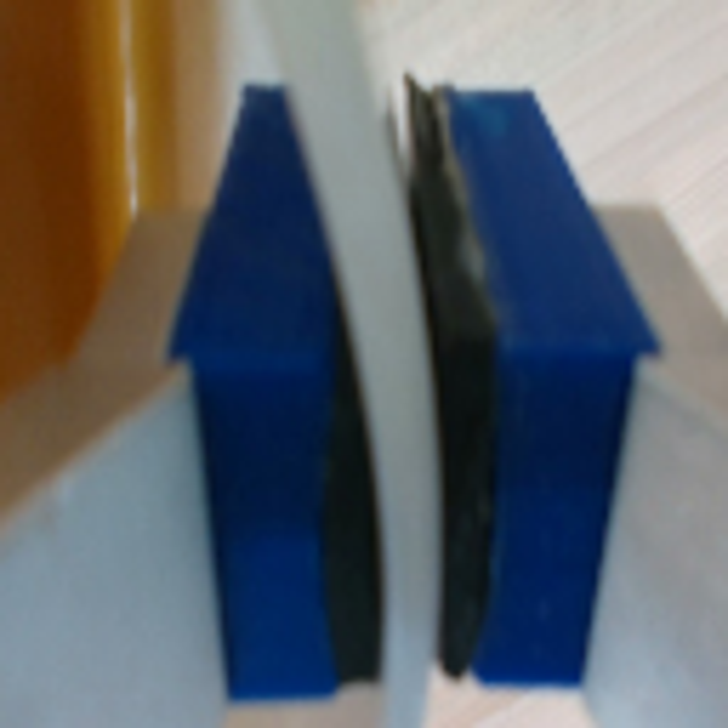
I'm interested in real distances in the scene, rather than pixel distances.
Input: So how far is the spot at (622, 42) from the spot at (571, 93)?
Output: 2 cm
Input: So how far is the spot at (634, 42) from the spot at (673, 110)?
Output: 2 cm
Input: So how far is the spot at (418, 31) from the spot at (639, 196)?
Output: 8 cm
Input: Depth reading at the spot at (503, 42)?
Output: 21 cm
